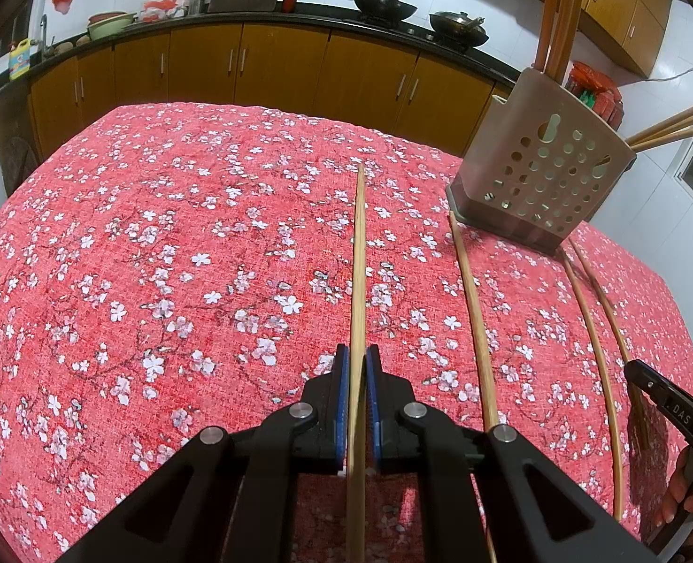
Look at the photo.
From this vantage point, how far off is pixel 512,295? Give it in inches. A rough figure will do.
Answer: 7
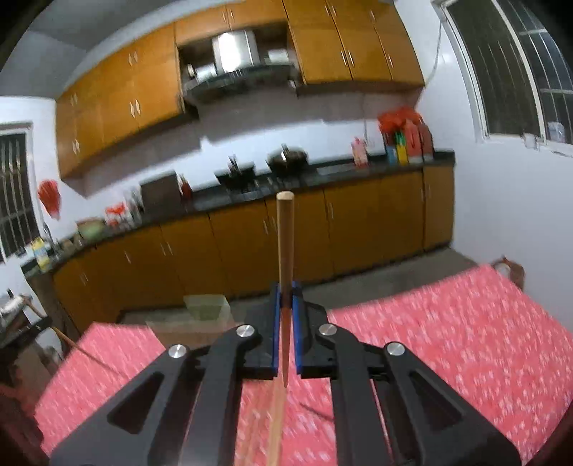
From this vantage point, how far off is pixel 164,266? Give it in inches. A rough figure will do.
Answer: 57
